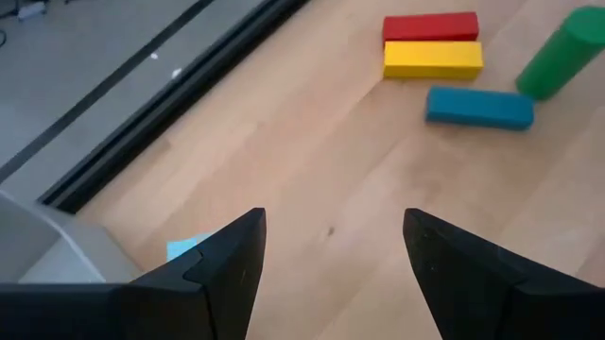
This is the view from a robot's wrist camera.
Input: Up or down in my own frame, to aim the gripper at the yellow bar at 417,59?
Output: up
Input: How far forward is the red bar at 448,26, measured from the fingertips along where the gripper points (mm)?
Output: approximately 183 millimetres
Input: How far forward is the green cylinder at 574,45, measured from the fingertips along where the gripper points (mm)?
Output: approximately 108 millimetres
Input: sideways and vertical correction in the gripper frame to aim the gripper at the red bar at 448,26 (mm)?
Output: 109 millimetres right; 84 millimetres up
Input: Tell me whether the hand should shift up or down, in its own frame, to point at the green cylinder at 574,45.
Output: up
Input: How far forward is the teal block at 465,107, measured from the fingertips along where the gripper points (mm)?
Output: approximately 135 millimetres
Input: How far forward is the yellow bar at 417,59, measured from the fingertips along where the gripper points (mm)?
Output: approximately 166 millimetres
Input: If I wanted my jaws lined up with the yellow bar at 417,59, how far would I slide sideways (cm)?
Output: 8.0 centimetres right
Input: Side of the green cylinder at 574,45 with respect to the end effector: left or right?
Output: right
